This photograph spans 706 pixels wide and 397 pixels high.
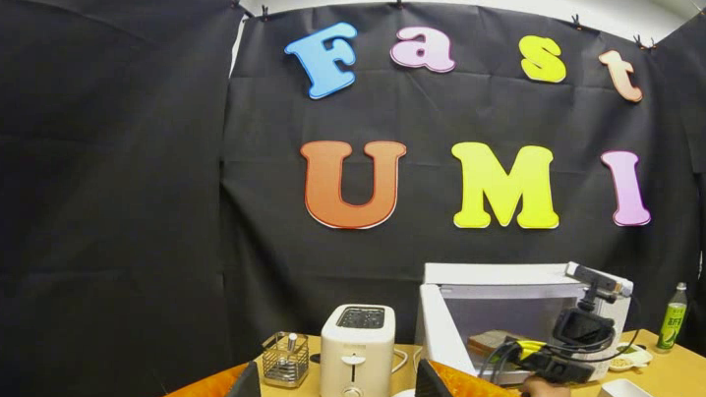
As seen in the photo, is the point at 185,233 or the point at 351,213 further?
the point at 351,213

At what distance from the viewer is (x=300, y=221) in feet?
2.833

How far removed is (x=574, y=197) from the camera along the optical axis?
0.796 metres

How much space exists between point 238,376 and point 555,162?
1021 mm

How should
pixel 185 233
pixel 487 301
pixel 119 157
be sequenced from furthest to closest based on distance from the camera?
pixel 185 233 > pixel 119 157 > pixel 487 301

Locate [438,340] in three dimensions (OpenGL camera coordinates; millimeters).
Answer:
(76, -139, -242)

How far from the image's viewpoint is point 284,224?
0.858 metres

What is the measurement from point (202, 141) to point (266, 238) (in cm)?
36.6

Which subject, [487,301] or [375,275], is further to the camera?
[375,275]

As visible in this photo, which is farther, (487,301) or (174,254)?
(174,254)

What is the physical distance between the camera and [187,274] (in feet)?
2.347

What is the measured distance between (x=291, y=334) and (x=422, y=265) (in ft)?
1.479

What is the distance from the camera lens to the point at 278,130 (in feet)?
3.031

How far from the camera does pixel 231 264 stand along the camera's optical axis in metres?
0.825

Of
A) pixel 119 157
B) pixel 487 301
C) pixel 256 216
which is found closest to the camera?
pixel 487 301

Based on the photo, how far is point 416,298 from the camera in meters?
0.808

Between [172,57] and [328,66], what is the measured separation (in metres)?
0.501

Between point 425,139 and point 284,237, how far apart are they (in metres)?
0.522

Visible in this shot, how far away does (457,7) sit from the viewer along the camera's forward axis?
3.106 feet

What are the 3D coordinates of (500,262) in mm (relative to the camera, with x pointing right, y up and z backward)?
(427, -201, -819)

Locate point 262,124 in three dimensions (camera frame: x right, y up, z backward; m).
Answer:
(-0.278, 0.266, -0.924)

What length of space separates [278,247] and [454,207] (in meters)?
0.513

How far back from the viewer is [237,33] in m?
0.933
